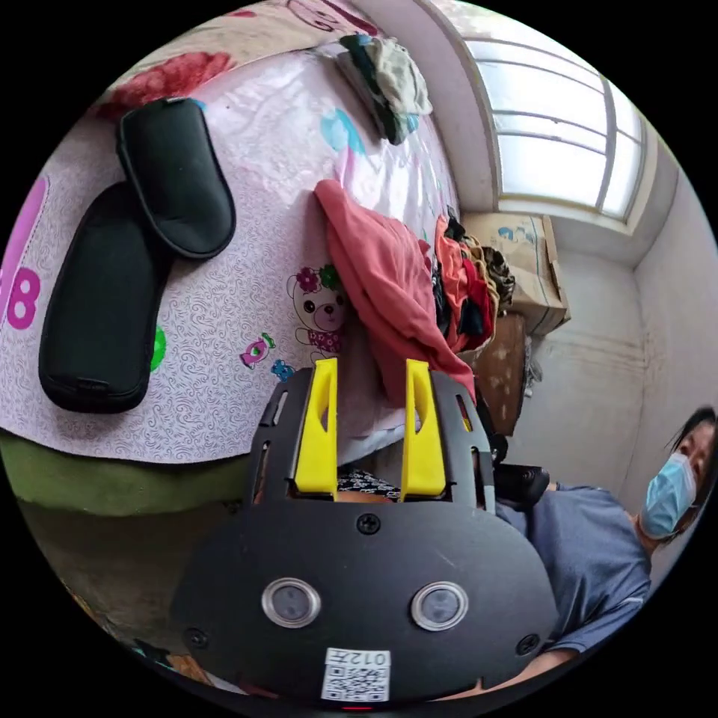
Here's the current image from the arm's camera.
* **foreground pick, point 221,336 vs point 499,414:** Point 221,336.
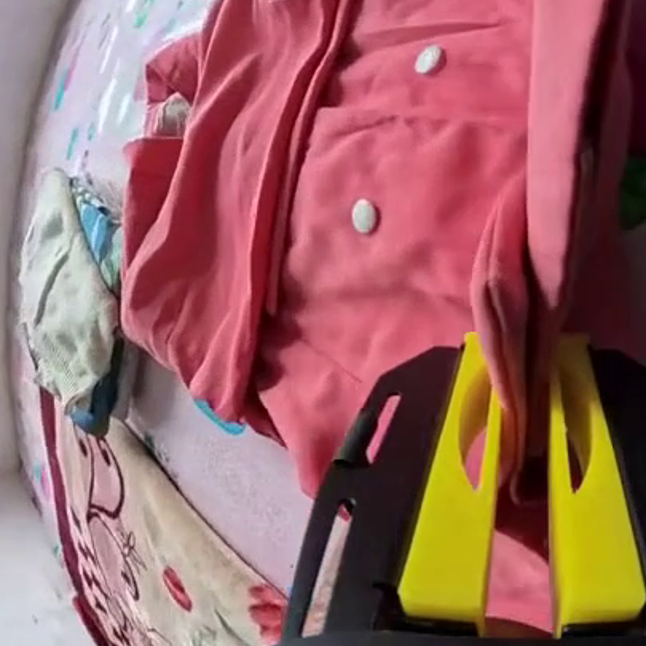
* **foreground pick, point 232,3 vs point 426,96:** Point 426,96.
